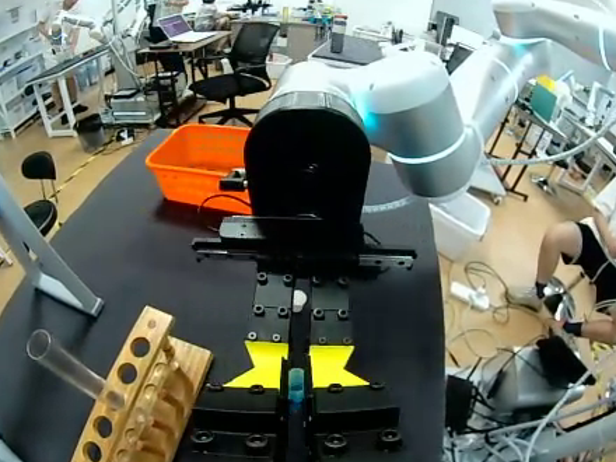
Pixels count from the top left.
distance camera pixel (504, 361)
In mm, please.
Approx. 825 mm
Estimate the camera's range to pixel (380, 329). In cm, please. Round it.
Approx. 37 cm
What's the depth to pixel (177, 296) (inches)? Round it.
Approx. 15 in
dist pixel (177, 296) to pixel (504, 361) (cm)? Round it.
Approx. 107 cm
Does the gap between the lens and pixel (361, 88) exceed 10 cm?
Yes
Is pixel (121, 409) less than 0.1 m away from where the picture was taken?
No
